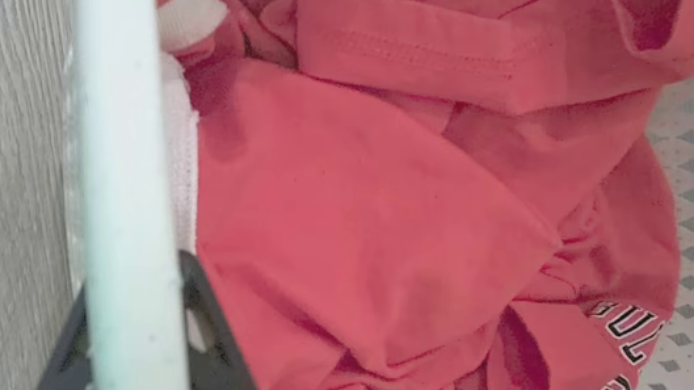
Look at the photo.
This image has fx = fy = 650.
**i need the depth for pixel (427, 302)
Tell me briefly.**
Pixel (427, 302) lies at roughly 21.6 cm from the camera.

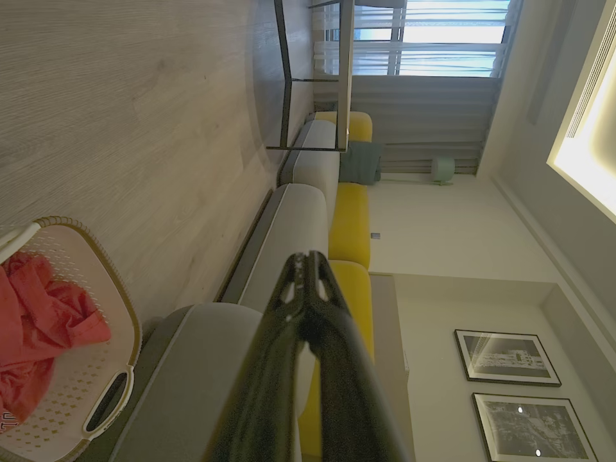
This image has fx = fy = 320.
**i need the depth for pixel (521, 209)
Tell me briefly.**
Pixel (521, 209) lies at roughly 336.9 cm from the camera.

